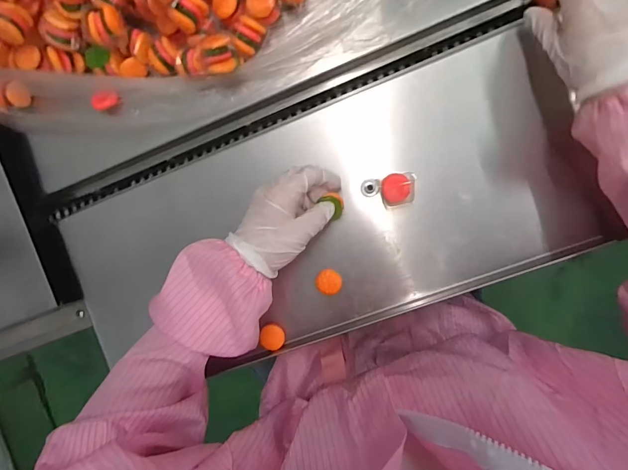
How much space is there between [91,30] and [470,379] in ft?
1.54

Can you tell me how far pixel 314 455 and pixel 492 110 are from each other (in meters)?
0.36

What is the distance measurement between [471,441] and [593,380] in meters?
0.13

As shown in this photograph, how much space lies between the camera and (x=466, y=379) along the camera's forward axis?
308mm

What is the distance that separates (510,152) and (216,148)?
332mm

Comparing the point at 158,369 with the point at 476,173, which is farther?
the point at 476,173

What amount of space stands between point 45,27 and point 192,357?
1.186 ft

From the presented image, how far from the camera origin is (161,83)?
1.320 feet

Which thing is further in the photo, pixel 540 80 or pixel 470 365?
pixel 540 80

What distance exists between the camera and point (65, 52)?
40.0 centimetres

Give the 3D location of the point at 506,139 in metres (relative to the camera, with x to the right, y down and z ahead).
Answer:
(0.199, -0.099, 0.382)

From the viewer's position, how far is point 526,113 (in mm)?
375

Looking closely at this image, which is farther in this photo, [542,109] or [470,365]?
[542,109]

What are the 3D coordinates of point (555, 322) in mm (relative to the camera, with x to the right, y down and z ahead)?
(709, 256, 1088)

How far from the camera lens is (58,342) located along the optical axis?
137.7 cm

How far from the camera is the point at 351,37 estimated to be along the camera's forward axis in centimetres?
38.0

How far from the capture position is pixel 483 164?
0.39 metres

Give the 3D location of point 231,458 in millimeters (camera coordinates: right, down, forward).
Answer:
(-66, 178, 295)

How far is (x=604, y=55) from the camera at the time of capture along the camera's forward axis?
0.28 m

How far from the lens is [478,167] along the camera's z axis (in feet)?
1.30

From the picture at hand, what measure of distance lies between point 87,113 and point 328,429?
43.7cm
